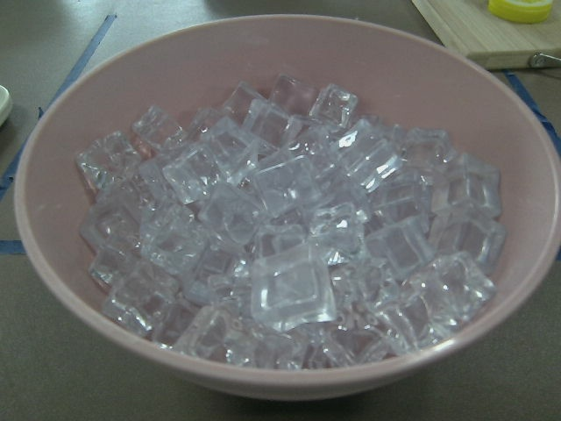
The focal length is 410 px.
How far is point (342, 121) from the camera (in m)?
0.229
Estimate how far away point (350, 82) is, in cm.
23.8
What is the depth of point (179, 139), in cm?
21.7
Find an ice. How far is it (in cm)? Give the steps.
Pixel: (291, 289)
Edge pixels: (251, 297), (329, 279)
Apparent size = √((329 - 251)² + (297 - 279)²) = 80 px
Actual size ≈ 2.9 cm
Distance from the camera = focal length · actual size / apparent size = 410 · 2.9 / 80 = 14.9 cm
